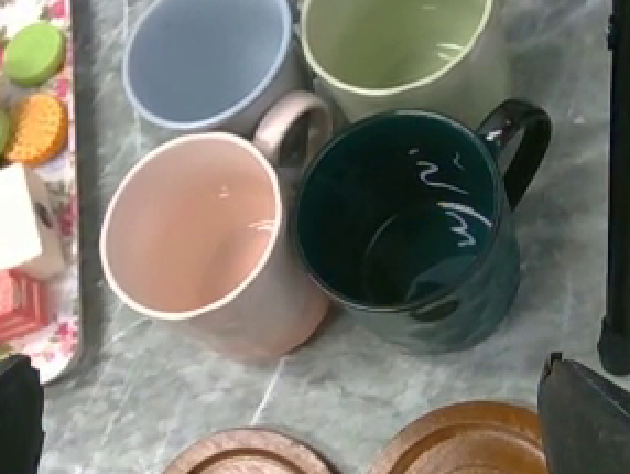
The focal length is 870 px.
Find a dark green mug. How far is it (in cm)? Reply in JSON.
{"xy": [404, 208], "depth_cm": 41.2}
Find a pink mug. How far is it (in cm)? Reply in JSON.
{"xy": [194, 245], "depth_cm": 42.9}
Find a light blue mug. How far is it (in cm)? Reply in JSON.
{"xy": [212, 58], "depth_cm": 42.8}
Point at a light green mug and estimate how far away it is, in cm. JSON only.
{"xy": [399, 18], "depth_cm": 42.3}
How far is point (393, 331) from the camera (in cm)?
36.6
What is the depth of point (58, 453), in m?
0.463
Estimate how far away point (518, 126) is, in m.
0.360
